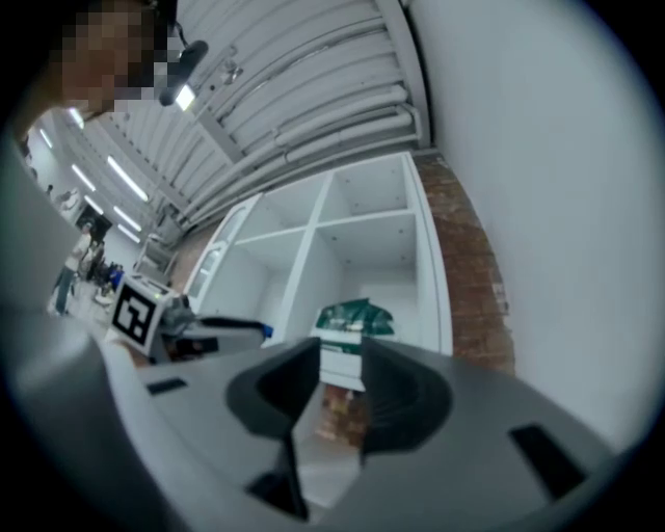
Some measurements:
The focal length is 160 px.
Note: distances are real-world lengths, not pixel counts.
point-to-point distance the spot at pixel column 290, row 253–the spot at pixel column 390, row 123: 1.017 meters.
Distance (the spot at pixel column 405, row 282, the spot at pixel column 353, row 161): 1.113 meters.
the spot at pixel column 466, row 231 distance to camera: 0.548 meters.
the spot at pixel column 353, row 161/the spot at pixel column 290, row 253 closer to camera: The spot at pixel column 290, row 253.
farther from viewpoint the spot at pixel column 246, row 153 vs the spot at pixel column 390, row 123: The spot at pixel column 246, row 153.
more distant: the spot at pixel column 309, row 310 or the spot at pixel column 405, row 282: The spot at pixel column 405, row 282.
